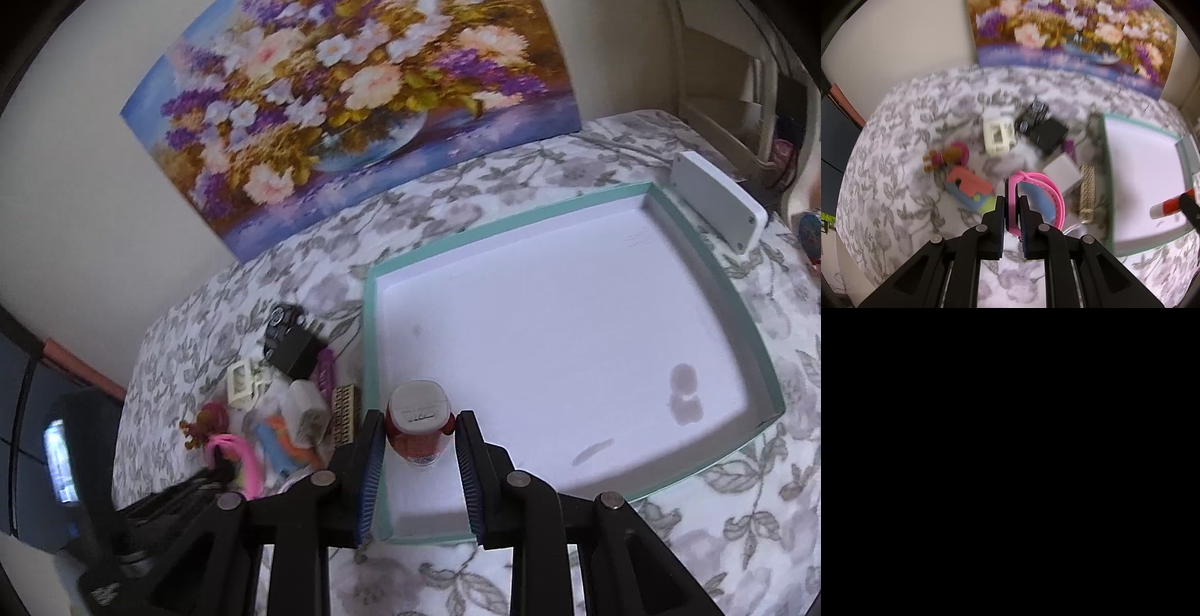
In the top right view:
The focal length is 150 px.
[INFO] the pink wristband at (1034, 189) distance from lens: 17.0cm
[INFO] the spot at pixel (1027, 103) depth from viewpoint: 27.2cm
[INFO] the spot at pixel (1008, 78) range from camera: 32.0cm
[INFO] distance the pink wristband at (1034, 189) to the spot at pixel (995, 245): 10.6cm
